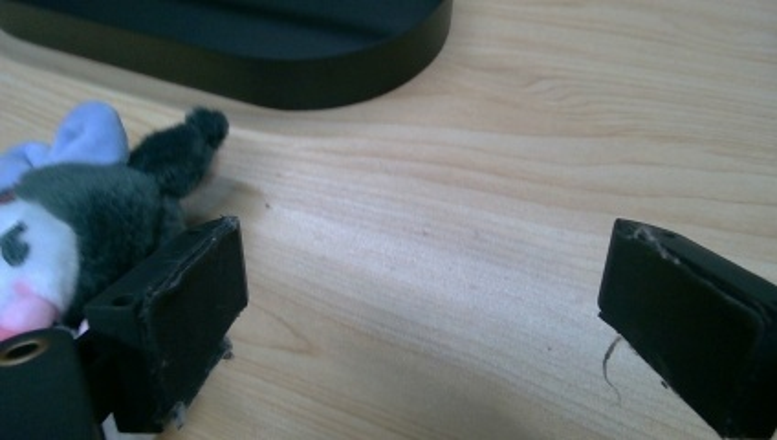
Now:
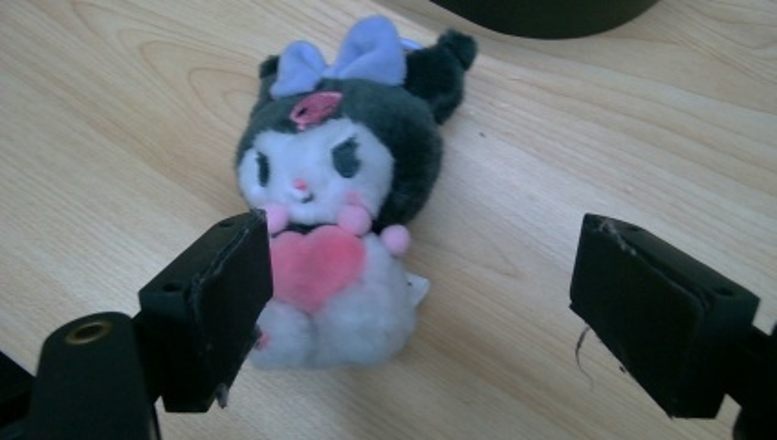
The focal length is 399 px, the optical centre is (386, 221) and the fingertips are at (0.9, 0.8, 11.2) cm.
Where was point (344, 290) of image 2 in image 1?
out of view
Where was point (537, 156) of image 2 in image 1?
[327, 216]
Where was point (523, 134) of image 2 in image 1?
[311, 198]
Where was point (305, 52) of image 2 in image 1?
[29, 150]
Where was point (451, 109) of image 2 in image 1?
[198, 181]
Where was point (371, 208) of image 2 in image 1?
[47, 296]
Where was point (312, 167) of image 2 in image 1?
out of view
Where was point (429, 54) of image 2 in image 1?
[165, 131]
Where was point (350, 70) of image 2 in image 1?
[60, 157]
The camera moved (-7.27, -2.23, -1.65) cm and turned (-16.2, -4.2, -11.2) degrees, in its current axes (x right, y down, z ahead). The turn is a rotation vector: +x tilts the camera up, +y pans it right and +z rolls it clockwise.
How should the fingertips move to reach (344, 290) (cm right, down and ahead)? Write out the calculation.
Match in image 1: out of view, so can't triangulate
Depth ~ 11.1 cm
Right of the camera = (x - centre x) * depth / focal length = (344 - 386) * 11.1 / 399 = -1.2 cm
Down from the camera = (y - centre y) * depth / focal length = (290 - 221) * 11.1 / 399 = 1.9 cm
From the fingertips = (right, down, depth) - fingertips = (-1.2, 1.9, 11.1) - (0.9, 0.8, 11.2) = (-2.1, 1.1, -0.1) cm
Between the fingers? maybe
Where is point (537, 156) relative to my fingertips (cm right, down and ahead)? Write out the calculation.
Match in image 1: (327, 216)
Lens distortion: small
Without the rotation = (327, 216) rotated by (16.2, 4.2, 11.2) degrees = (368, 92)
Shift in x = 368 - 537 = -169 px
Pixels from centre = 368 - 386 = -18 px
Depth = (focal length * move right - pixels from centre * move ahead) / shift = (399 * (-7.27) - (-18) * (-1.65)) / (-169) = (-2900.73 - 29.7) / (-169) = -2930.43 / (-169) = 17.3 cm
Right of the camera = (x - centre x) * depth / focal length = (537 - 386) * 17.3 / 399 = 6.5 cm
Down from the camera = (y - centre y) * depth / focal length = (156 - 221) * 17.3 / 399 = -2.8 cm
From the fingertips = (right, down, depth) - fingertips = (6.5, -2.8, 17.3) - (0.9, 0.8, 11.2) = (5.6, -3.6, 6.1) cm
Between the fingers? no
